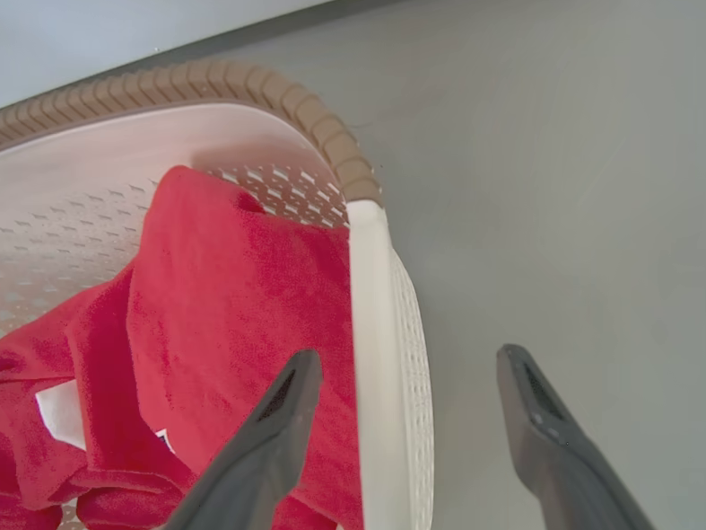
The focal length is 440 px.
is the surface at (279, 0) more distant from the lens than the surface at (41, 522)
Return a boolean.
true

In the actual world, the surface at (41, 522) is how far from the surface at (9, 357) (cm)? Digits only.
8.2

How far do you reckon the surface at (47, 472) is from the surface at (26, 525) (cm)? Digits only.
4.0

How far back from the lens is the surface at (9, 357) (cm)? Digits only.
21.4

Say the depth of the surface at (26, 525). In cm, please. Digits only.
21.3

Checking: how far is the surface at (47, 472) from my camera right now (cm)? Digits only.
20.0

